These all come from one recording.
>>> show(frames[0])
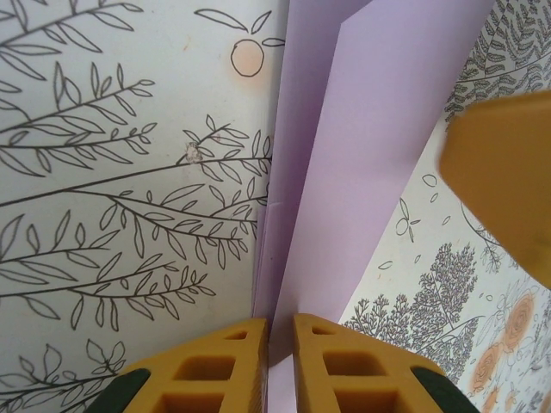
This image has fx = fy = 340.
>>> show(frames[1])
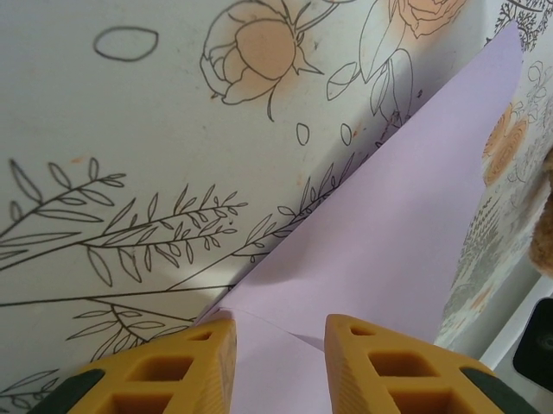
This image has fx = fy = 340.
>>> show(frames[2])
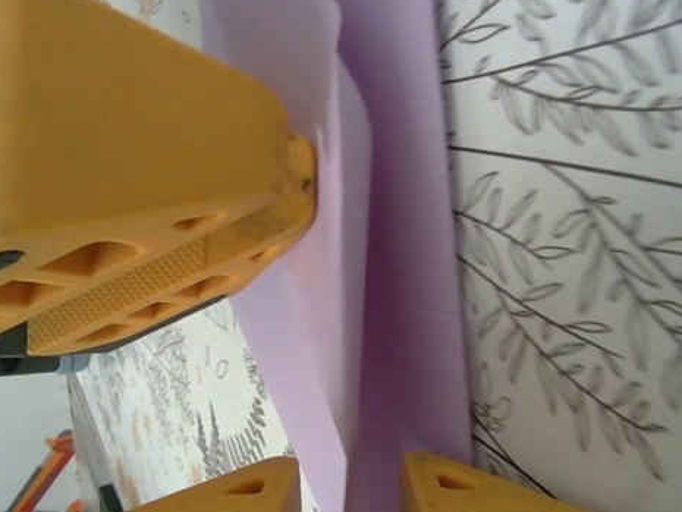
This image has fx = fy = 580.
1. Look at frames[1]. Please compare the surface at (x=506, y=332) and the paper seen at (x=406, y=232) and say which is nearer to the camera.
The paper seen at (x=406, y=232) is closer.
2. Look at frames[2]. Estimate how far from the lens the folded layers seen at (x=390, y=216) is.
It's roughly 10.2 centimetres from the lens.
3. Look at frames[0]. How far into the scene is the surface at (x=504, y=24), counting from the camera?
I'd say 13.1 centimetres.
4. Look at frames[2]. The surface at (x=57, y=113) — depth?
I'd estimate 6.7 centimetres.
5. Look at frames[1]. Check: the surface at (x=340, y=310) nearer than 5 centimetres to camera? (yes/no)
No
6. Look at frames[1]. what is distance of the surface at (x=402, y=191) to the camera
The surface at (x=402, y=191) sits about 11.7 centimetres away.
